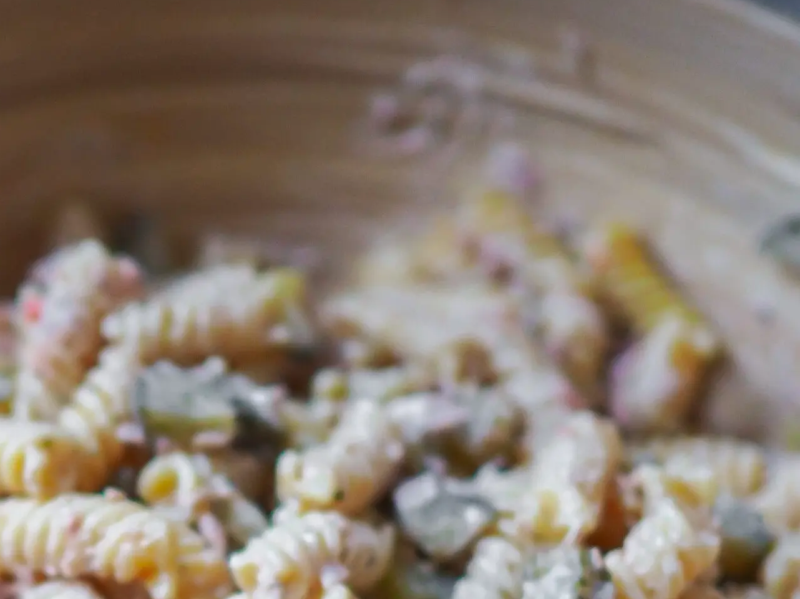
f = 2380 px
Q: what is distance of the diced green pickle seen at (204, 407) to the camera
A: Approx. 32.2 cm.
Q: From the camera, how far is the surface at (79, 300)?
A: Approx. 33.5 cm.
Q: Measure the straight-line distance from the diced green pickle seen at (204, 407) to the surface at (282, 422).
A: Approx. 1.3 cm.
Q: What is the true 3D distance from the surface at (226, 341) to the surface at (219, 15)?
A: Approx. 7.2 cm.
